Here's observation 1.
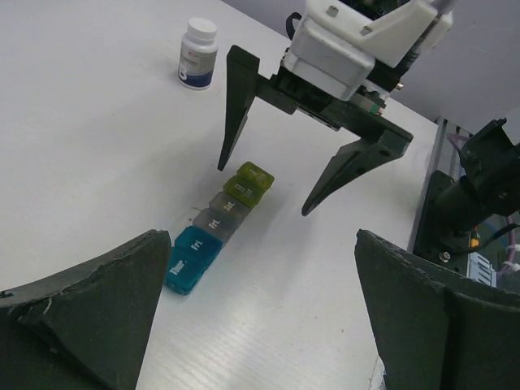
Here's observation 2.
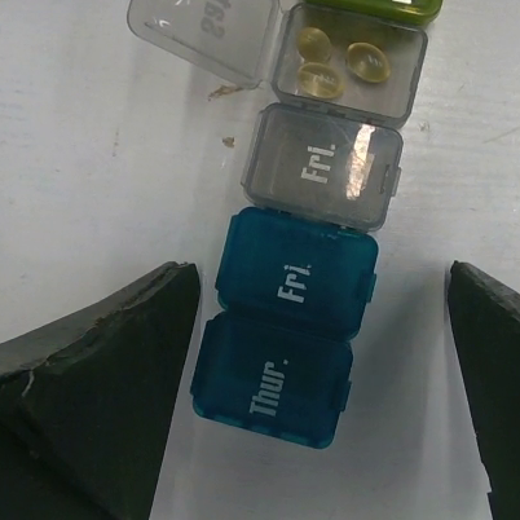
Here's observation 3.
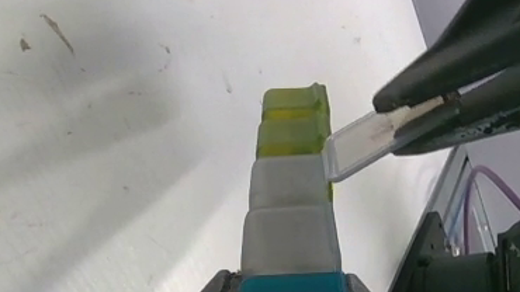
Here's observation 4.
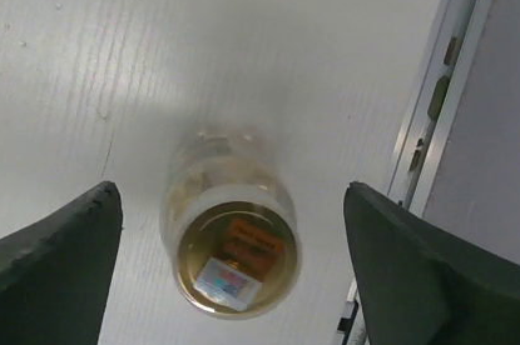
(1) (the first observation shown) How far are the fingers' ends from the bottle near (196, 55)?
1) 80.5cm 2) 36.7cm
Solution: 2) 36.7cm
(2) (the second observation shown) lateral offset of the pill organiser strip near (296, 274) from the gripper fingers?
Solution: 0.6cm to the left.
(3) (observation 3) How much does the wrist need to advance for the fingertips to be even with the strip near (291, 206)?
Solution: 1.1cm.
